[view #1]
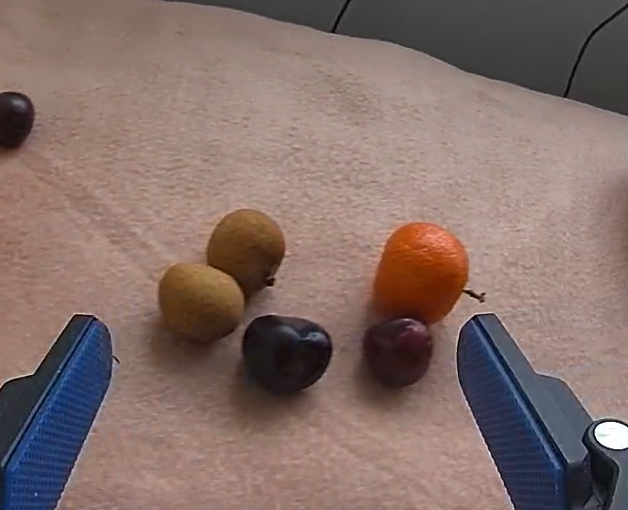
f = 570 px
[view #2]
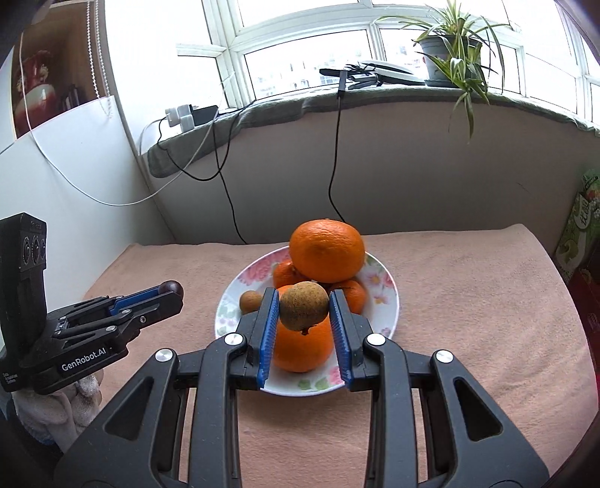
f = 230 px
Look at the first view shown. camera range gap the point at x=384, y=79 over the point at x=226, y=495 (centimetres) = 15.5
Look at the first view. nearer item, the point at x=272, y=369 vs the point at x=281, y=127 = point at x=272, y=369
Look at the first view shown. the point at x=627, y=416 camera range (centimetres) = 20.4
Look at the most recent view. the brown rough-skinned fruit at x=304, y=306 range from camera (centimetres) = 11.5
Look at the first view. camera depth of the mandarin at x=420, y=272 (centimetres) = 19.2
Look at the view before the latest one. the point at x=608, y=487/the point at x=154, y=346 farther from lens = point at x=154, y=346
